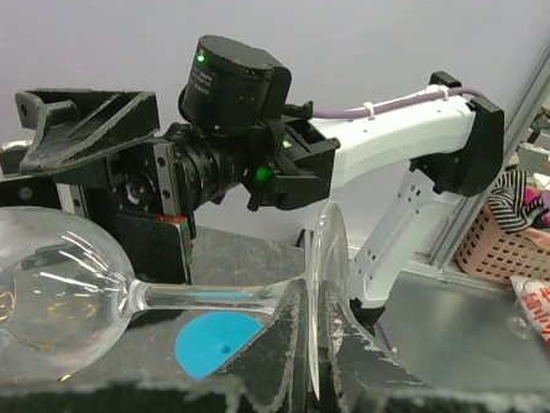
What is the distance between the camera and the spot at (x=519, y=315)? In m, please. Approximately 0.926 meters.
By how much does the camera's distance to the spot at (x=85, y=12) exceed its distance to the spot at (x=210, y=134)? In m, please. Just about 0.420 meters.
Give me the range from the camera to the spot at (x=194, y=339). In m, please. The depth is 0.379 meters.
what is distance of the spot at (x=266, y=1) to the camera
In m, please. Roughly 0.758 meters.
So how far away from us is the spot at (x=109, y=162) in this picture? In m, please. It's about 0.304 meters away.
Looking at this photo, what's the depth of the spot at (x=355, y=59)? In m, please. I'd estimate 0.799 meters.
